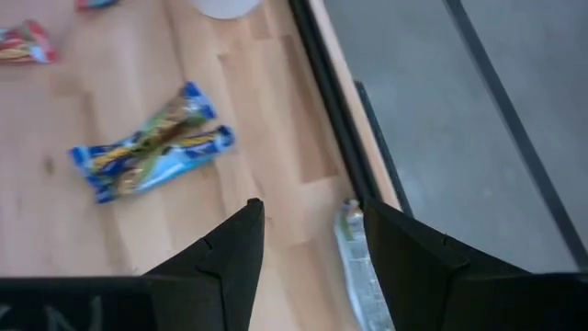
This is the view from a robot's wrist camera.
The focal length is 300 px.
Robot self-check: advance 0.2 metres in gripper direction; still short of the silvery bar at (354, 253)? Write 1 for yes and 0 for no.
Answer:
0
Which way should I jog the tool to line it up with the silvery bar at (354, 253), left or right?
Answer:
Aligning the TCP with the silvery bar at (354, 253) requires a shift to the right.
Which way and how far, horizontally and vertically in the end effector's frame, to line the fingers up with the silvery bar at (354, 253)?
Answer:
The in-plane displacement from the gripper axis to the silvery bar at (354, 253) amounts to 0.047 metres right and 0.118 metres down.
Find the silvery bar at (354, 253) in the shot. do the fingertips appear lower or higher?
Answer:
The fingertips are higher in the shot.
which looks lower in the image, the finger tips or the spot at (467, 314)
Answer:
The spot at (467, 314) is lower in the image.
